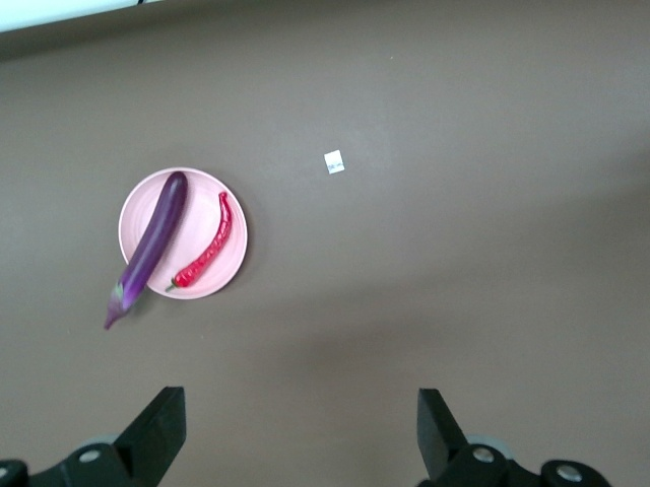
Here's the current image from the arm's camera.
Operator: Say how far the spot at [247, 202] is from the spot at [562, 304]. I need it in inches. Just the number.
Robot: 20.2
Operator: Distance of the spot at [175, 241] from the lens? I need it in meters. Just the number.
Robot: 0.616
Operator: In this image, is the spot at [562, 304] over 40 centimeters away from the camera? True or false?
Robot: True
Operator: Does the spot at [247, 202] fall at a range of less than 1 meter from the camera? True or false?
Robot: True
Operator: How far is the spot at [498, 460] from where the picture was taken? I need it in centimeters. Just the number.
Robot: 10.2
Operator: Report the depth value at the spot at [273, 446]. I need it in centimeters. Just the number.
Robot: 64.8
